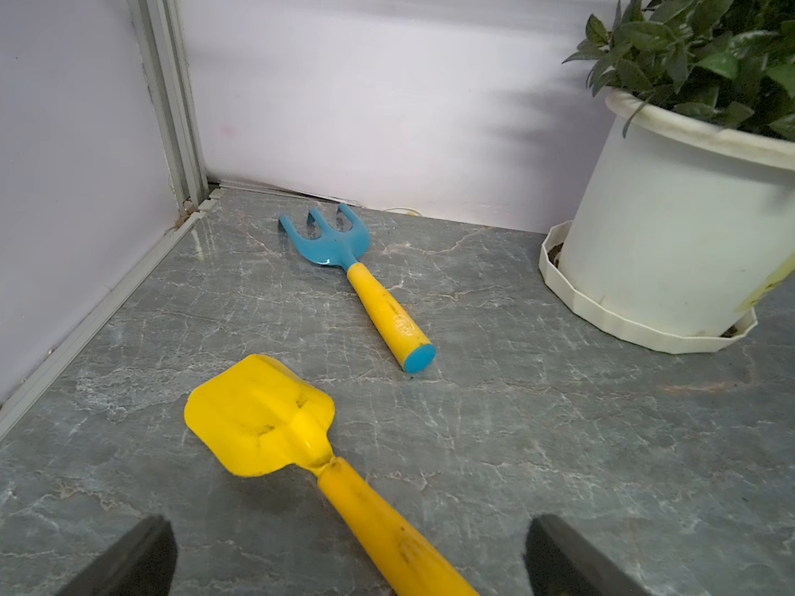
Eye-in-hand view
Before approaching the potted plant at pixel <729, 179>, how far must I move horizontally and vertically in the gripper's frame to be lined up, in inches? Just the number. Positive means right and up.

(+8.5, +2.5)

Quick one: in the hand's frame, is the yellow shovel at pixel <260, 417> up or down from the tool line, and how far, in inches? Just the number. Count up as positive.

-1.7

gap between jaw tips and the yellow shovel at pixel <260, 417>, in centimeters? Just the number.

11.4

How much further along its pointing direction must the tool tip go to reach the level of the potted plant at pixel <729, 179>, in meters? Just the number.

0.156

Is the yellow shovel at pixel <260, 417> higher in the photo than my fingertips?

yes

